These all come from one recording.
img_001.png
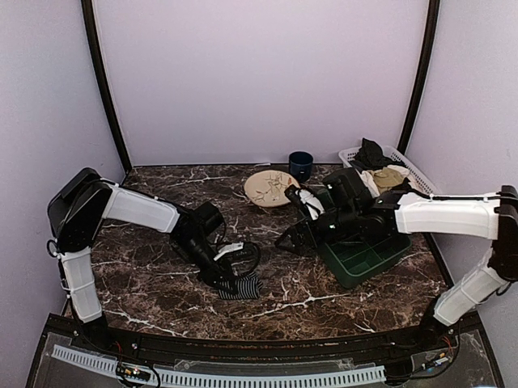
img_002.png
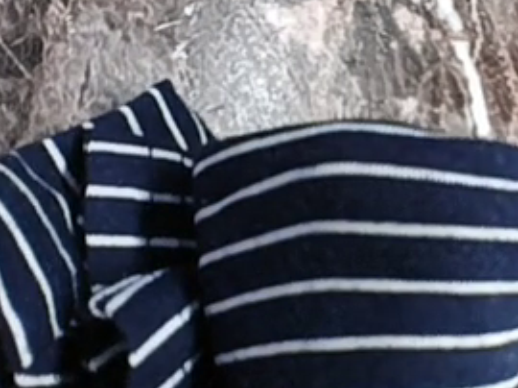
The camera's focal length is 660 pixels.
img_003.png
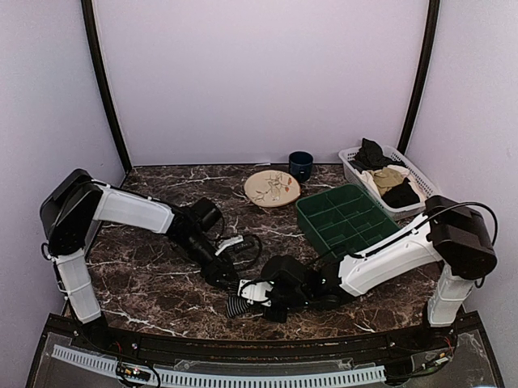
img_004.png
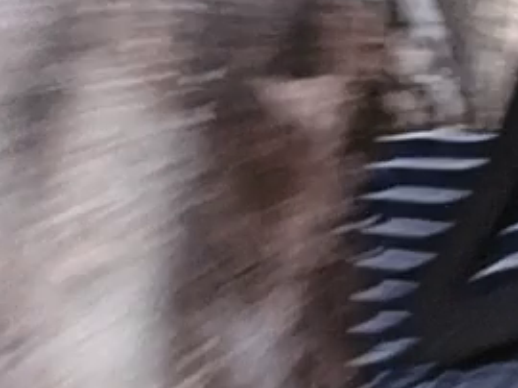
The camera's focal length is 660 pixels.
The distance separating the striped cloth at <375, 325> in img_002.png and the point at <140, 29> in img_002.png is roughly 7.3 centimetres.
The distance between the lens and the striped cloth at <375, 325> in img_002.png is 6.9 centimetres.
